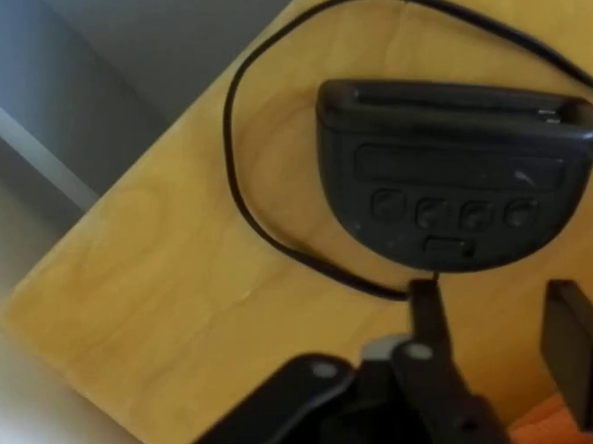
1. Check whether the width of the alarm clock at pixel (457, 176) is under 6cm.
Nope.
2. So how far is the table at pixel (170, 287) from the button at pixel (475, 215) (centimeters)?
13.5cm.
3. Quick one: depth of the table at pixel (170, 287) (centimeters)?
27.7cm.
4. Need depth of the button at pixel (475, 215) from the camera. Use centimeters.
22.3cm.
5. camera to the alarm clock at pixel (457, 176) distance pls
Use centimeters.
21.9cm.
